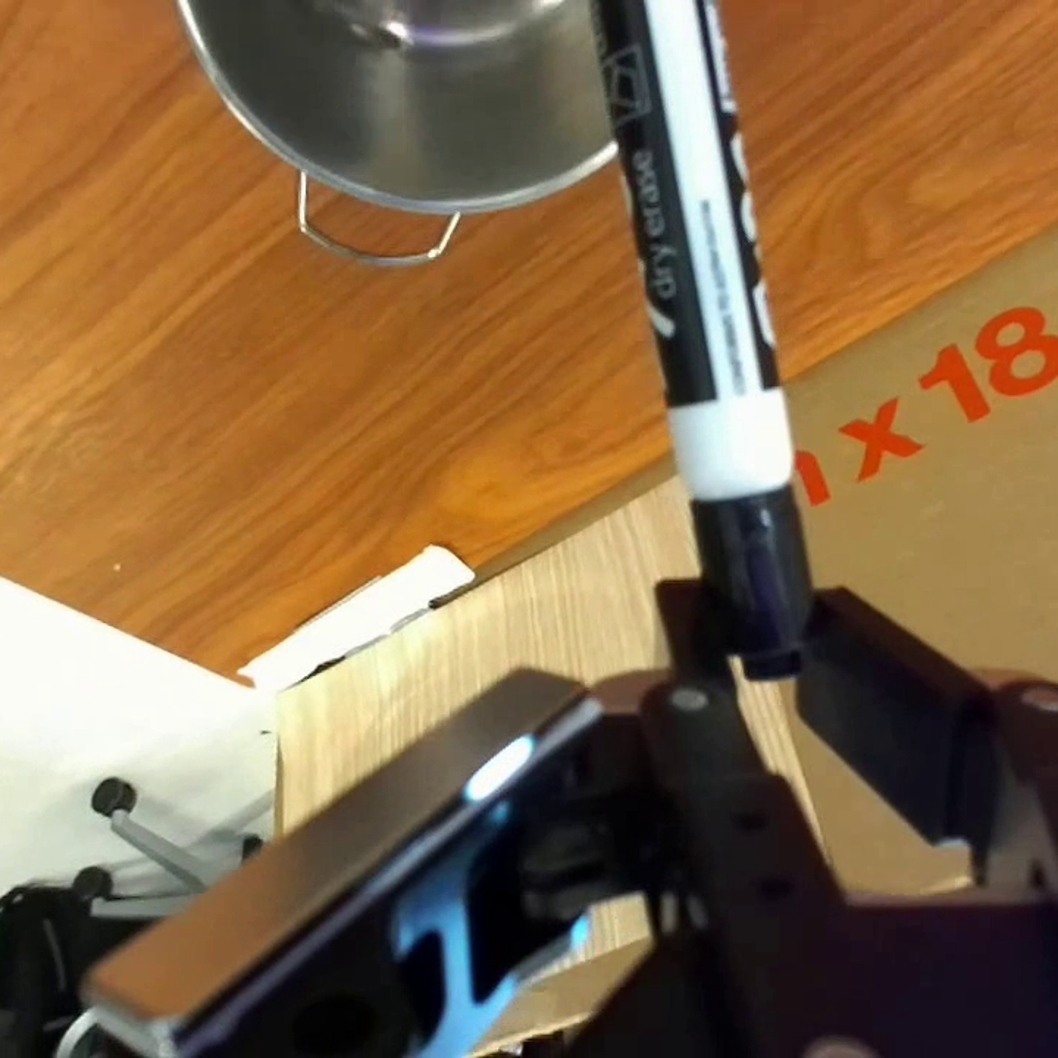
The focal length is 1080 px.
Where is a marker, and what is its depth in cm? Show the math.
Pixel: (691, 247)
Endpoints: (657, 343), (770, 324)
Apparent size = √((770 − 657)² + (343 − 324)²) = 115 px
Physical size ≈ 1.6 cm
Distance from the camera = focal length × physical size / apparent size = 1080 × 1.6 / 115 = 15.0 cm
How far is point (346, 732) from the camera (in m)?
0.447
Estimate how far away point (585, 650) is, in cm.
39.2
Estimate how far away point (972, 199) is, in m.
0.321
